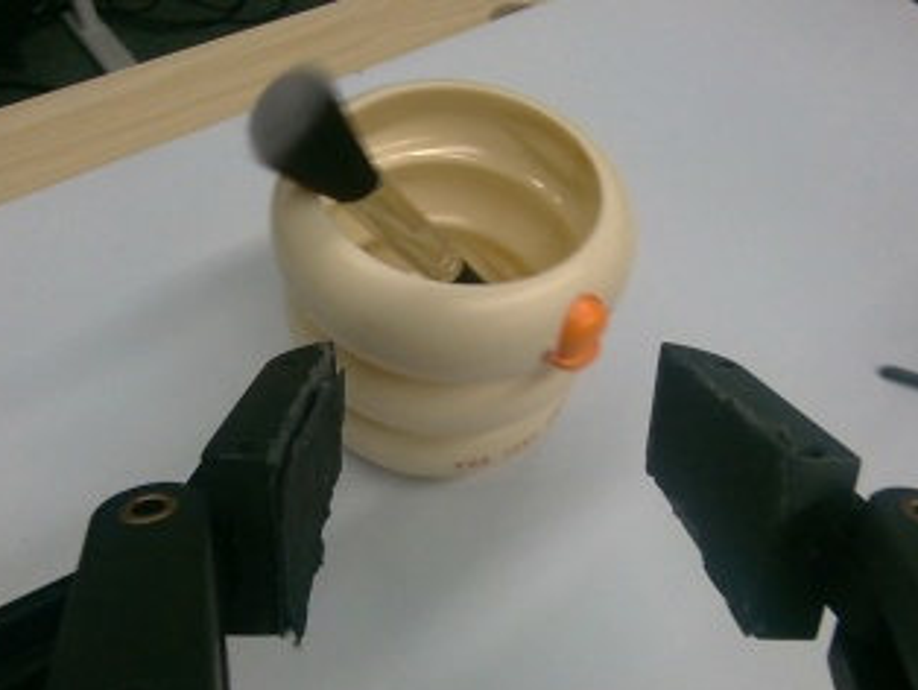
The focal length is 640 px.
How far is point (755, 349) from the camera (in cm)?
27.4
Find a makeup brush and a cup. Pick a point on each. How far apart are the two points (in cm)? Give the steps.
Makeup brush: at (305, 144), depth ≈ 13.6 cm
Cup: at (466, 358), depth ≈ 15.7 cm
Offset across the image ≈ 5.8 cm
Depth offset = 15.7 − 13.6 = 2.1 cm
Straight-line distance = √(offset across the image² + depth offset²) = √(5.8² + 2.1²) = 6.2 cm
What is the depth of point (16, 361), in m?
0.240
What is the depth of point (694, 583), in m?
0.218
